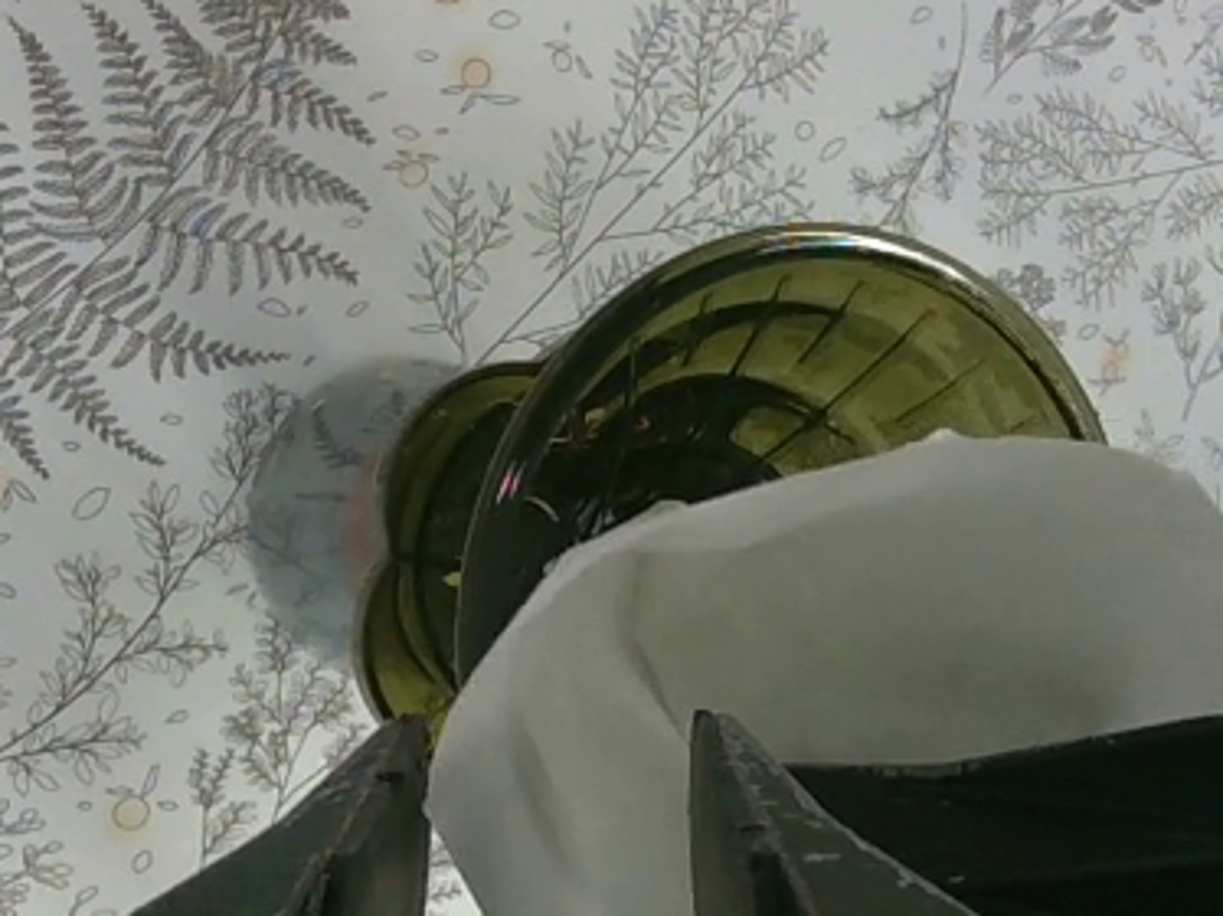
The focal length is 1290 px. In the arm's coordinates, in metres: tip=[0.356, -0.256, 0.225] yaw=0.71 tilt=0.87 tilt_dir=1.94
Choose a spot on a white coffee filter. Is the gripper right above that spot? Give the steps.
White coffee filter: pixel (913, 613)
Going straight down, the gripper lands at: (500, 724)
Gap right in the image ~ 0.062 m
Gap up in the image ~ 0.012 m
Image right, in the arm's axes = (cos(yaw), sin(yaw)) = (cos(0.71), sin(0.71)) = (0.758, 0.652)
Image up, in the arm's axes = (-sin(yaw), cos(yaw)) = (-0.652, 0.758)
Move = gap right * image right + gap up * image up = 0.062 * (0.758, 0.652) + 0.012 * (-0.652, 0.758) = (0.039, 0.050) m
Target = tip + move = (0.356, -0.256) + (0.039, 0.050) = (0.395, -0.206) m
Length of the move = sqrt(0.039**2 + 0.050**2) = 0.063 m
Lined up (within 0.02 m)? 0.063 >= 0.02, so no
